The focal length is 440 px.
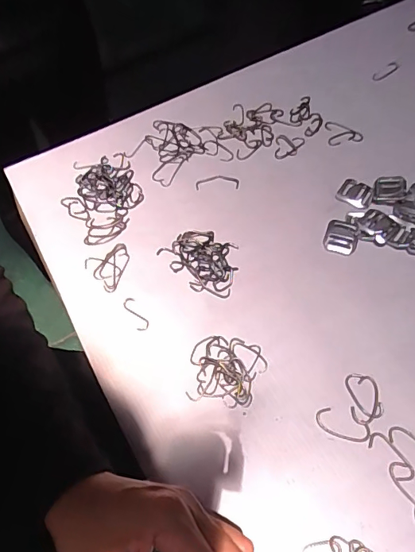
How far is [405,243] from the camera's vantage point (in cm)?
41.9

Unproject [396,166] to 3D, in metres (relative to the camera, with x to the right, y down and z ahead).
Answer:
(0.196, -0.114, 0.461)

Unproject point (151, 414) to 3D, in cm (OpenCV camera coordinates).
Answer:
(-4.4, 10.9, 35.0)

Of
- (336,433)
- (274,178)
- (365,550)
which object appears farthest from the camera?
(274,178)

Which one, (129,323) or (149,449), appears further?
(129,323)

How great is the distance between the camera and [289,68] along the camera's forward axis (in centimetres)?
58.1

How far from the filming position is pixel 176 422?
13.68 inches

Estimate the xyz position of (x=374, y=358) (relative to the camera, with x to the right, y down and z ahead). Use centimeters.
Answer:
(13.9, 6.9, 36.9)

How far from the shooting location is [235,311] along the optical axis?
1.312 ft

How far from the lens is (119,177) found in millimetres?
485

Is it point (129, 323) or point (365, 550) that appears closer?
point (365, 550)

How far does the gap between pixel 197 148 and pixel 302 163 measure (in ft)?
0.390

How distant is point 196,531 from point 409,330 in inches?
9.90

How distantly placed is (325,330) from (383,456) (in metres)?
0.107

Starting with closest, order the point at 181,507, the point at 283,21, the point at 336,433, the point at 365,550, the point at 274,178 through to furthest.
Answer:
the point at 181,507, the point at 365,550, the point at 336,433, the point at 274,178, the point at 283,21

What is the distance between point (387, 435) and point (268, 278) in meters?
0.165

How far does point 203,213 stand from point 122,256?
0.308 feet

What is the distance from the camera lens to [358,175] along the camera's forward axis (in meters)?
0.465

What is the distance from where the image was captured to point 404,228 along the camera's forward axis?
0.426m

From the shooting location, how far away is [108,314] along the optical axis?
0.401 m

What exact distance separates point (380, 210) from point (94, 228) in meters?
0.287

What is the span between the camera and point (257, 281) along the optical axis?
416mm

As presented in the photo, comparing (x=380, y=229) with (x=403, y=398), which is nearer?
(x=403, y=398)
